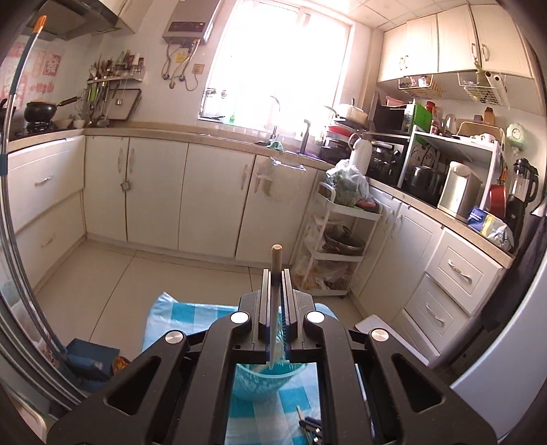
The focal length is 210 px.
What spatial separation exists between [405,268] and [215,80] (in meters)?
1.81

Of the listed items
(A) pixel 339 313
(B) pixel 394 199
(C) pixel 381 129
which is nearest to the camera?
(B) pixel 394 199

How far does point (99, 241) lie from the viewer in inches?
43.58

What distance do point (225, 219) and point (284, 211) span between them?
35.6cm

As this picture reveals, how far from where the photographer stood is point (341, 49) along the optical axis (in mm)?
1374

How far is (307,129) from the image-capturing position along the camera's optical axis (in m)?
1.50

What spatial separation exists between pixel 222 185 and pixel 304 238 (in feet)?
1.86

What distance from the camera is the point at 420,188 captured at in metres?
1.04

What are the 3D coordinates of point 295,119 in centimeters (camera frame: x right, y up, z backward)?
(19.1, 84.1, -157.9)

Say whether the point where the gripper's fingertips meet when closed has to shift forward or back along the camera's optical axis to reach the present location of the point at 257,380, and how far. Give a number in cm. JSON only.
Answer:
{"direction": "forward", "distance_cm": 9.4}

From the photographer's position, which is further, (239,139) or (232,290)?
(239,139)

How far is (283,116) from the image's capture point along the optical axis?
155.4 cm

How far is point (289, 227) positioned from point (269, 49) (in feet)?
4.83

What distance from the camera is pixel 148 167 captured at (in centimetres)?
99.7

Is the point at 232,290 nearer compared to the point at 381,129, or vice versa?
the point at 232,290

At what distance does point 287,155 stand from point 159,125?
3.348 feet

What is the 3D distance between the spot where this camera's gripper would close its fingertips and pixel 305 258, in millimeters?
1098

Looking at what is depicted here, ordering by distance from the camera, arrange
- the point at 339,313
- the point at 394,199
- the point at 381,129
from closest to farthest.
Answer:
1. the point at 394,199
2. the point at 339,313
3. the point at 381,129

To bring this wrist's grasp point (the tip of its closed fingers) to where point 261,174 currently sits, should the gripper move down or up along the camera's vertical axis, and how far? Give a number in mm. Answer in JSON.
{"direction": "up", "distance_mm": 286}

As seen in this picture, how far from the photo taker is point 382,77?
1.31m

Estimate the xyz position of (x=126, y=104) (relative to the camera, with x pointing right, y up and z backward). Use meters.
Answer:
(-1.104, 0.893, -1.127)

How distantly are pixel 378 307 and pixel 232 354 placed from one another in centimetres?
119.9

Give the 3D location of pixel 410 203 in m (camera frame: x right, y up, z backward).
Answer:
(0.705, 0.099, -0.902)

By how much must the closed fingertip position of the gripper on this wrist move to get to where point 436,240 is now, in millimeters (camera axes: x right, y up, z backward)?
(723, -44, -584)

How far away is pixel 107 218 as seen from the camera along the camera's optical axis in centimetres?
105.2

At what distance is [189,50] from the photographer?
1.12 meters

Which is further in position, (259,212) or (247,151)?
(259,212)
